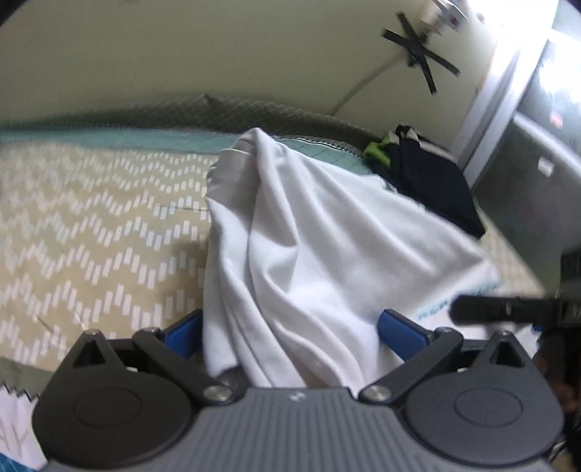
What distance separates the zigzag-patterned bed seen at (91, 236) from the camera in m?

around 0.163 meters

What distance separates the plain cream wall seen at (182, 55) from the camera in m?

around 0.296 meters

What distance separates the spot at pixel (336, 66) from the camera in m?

around 0.388 meters

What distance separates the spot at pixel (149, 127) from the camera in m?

around 0.327 meters

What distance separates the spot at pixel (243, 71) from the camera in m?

around 0.351 meters

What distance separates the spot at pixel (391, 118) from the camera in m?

around 0.495 meters

